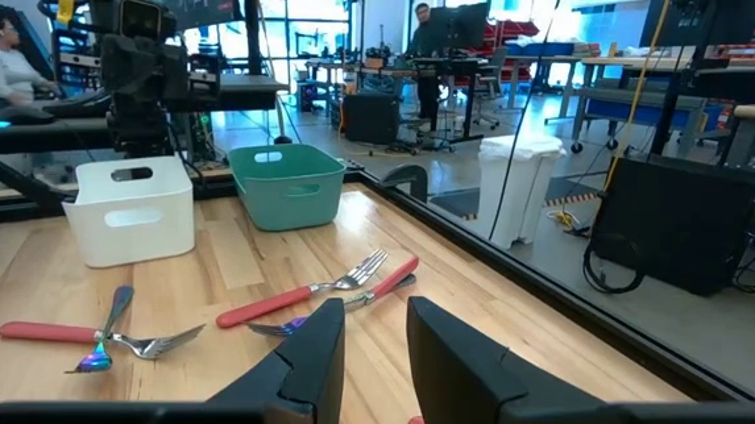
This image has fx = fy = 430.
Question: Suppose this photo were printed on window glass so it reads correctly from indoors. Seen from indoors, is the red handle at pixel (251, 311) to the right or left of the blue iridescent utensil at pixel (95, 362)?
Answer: right

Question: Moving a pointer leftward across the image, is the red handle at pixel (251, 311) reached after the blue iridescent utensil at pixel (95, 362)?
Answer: no

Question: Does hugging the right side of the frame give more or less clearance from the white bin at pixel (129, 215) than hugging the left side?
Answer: more

